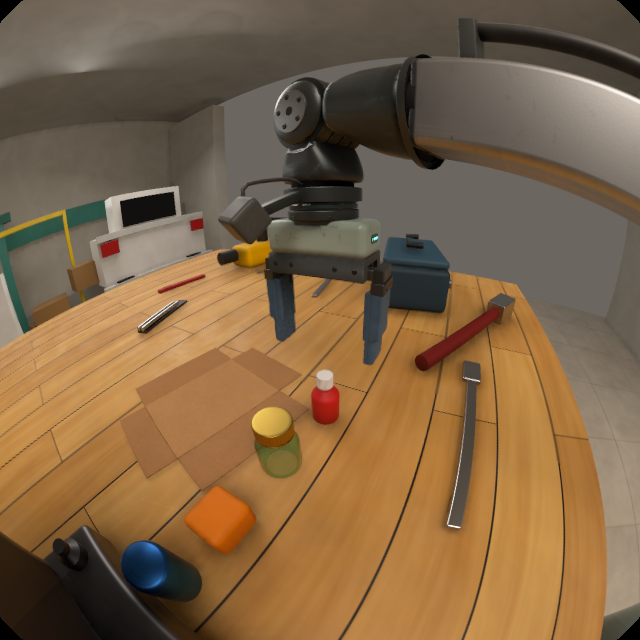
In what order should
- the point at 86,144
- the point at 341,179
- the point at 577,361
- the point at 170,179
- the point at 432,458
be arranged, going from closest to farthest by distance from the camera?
the point at 341,179 → the point at 432,458 → the point at 577,361 → the point at 86,144 → the point at 170,179

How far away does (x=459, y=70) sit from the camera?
0.079m

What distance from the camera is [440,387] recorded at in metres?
0.371

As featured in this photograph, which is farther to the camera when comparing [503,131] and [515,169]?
[515,169]

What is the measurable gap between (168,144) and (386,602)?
5.884 m

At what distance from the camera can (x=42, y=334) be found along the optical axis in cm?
55.2

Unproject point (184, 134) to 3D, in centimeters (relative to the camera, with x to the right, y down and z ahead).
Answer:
(-240.8, -329.6, 342.6)

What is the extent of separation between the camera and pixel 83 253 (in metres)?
2.919

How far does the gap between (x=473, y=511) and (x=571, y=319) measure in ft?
11.197

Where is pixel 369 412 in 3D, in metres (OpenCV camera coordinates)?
(0.067, 0.125, 0.338)

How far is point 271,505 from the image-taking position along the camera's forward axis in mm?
219

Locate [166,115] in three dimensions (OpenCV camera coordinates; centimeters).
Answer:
(-276.8, -368.8, 315.2)

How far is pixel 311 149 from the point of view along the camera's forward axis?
0.561 ft

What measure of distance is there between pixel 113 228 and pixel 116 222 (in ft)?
0.325

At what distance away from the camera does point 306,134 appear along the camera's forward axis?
0.166 metres

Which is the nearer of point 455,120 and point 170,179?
point 455,120

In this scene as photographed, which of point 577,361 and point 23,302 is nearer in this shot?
point 577,361

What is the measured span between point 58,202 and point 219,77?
3.006 metres

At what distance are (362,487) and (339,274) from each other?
218mm

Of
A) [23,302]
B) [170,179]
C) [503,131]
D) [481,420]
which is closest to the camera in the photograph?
[503,131]

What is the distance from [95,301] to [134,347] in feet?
1.964

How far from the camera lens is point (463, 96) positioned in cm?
8.6

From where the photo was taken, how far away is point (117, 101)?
198.3 centimetres
